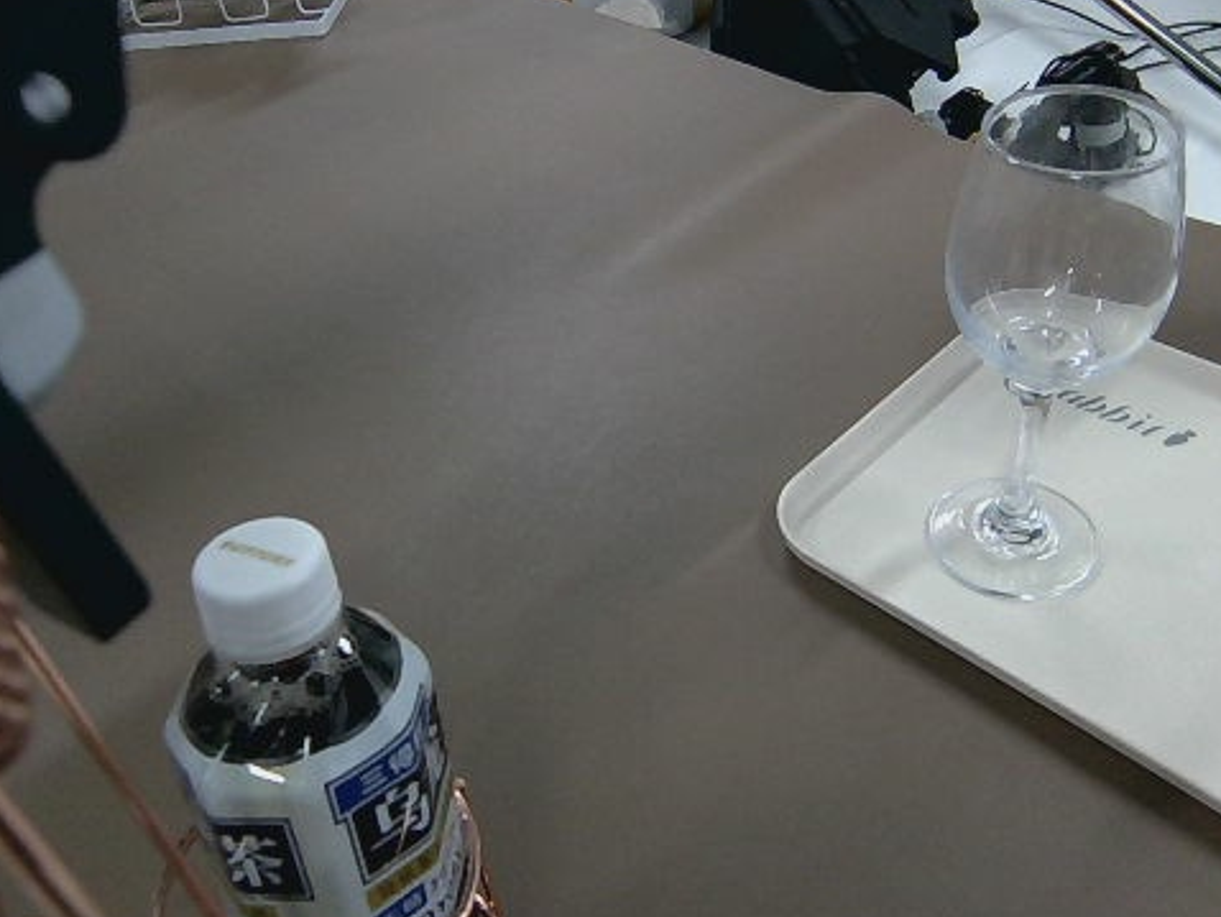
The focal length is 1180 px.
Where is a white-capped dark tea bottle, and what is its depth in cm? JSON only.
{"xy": [307, 744], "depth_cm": 27.2}
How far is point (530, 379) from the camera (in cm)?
64.3
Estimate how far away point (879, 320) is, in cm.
64.5
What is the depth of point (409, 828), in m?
0.289
